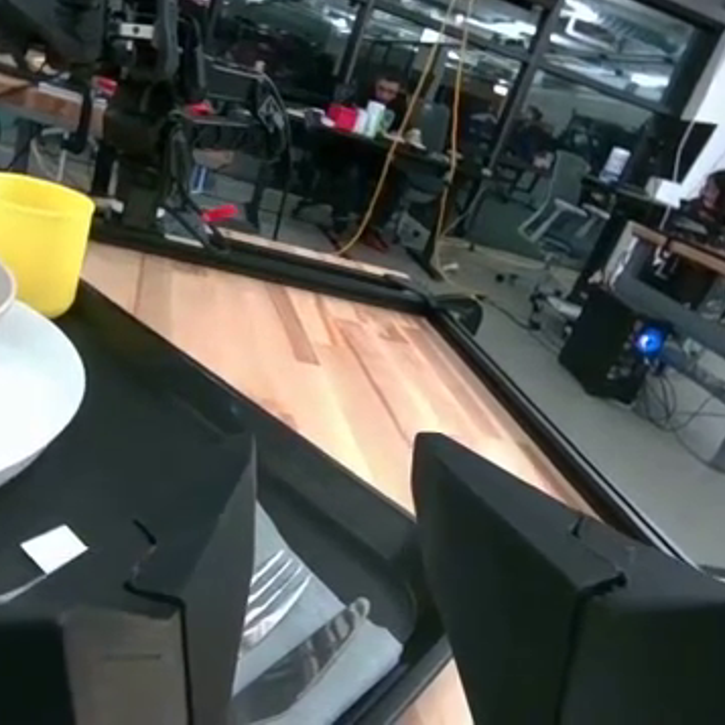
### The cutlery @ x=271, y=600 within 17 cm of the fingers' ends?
Nope.

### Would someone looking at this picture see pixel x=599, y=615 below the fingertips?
Yep.

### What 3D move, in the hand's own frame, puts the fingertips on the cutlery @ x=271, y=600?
Left 1.8 cm / down 16.0 cm / forward 15.5 cm.

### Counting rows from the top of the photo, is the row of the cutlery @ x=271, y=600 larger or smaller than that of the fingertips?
Larger.

